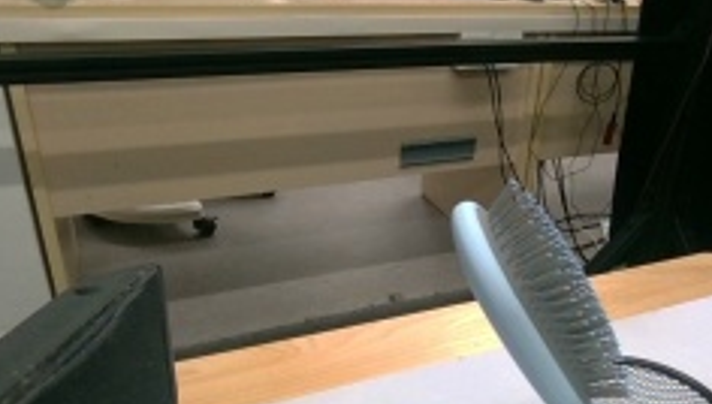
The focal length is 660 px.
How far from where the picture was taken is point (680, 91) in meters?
1.390

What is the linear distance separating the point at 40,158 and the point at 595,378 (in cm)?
130.9

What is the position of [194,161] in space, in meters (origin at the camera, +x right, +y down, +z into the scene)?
(-0.345, -0.085, 1.465)

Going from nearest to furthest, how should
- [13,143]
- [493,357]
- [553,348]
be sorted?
[553,348], [493,357], [13,143]

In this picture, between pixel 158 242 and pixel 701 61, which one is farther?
pixel 158 242

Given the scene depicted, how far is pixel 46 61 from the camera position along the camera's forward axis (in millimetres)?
987

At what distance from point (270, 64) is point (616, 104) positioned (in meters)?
1.087

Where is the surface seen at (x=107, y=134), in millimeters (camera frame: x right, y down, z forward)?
(-496, -134, 1378)

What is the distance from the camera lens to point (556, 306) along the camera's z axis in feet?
0.833

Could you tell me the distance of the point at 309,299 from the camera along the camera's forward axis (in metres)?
1.716

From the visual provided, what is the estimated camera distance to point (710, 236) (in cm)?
153.1

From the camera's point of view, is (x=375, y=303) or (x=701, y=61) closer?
(x=701, y=61)

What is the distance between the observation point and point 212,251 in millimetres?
1946

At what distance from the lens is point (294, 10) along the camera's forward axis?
54.32 inches

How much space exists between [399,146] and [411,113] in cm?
8.7

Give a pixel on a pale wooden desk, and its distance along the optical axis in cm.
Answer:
(270, 116), 147.5 cm

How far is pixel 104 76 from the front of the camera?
3.345 feet

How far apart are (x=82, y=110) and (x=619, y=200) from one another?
3.956ft
